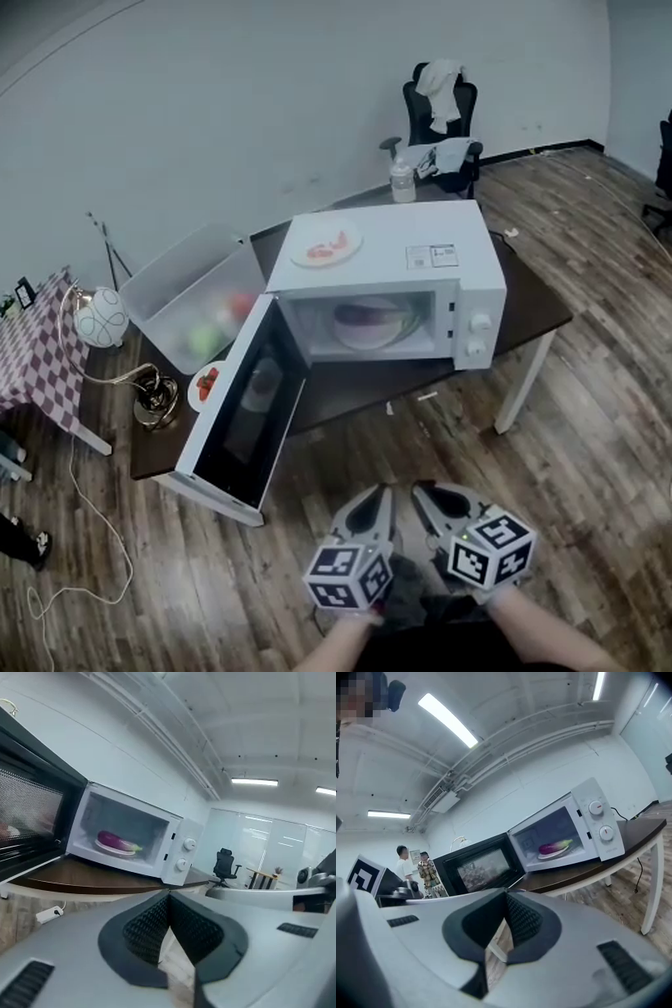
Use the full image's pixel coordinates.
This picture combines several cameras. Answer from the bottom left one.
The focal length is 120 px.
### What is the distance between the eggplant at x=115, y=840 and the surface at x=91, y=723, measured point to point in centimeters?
246.2

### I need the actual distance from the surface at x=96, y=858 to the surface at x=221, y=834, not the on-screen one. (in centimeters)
394.6

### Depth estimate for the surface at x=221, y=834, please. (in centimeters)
378.4

